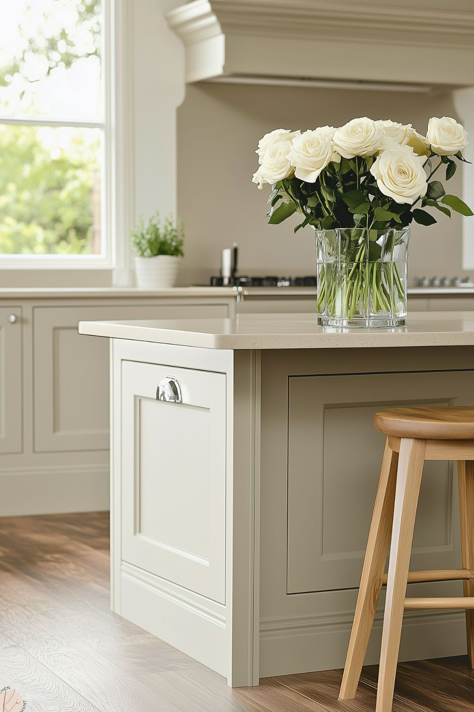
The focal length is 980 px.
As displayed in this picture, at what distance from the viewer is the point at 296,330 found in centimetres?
224

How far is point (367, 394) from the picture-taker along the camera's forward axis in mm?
2388

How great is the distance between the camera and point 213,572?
2.32 metres

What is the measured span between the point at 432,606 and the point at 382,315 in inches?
26.9

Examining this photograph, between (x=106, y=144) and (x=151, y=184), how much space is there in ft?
0.97

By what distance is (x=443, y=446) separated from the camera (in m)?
1.96

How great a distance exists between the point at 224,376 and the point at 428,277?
3.35 m

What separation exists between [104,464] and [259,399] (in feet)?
7.06

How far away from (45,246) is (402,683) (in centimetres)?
312

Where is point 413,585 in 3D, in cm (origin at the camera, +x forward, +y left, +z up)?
(249, -45, -58)

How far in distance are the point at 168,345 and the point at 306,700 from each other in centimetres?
92

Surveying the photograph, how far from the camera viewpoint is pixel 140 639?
259cm

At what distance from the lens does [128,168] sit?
15.8 ft

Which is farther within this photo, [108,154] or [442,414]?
[108,154]

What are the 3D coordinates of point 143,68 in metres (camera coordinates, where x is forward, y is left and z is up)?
(4.81, 0.46, 1.40)

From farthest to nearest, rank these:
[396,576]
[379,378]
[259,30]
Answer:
[259,30], [379,378], [396,576]

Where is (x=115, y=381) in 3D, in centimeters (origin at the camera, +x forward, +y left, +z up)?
(280, 35, -7)

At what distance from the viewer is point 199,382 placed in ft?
7.77

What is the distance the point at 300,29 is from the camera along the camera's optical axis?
4534 mm

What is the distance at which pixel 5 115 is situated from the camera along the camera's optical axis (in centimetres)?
470

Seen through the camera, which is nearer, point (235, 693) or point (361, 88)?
point (235, 693)

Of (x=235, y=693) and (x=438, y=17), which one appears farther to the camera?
(x=438, y=17)

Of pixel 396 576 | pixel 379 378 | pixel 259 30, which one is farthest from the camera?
pixel 259 30
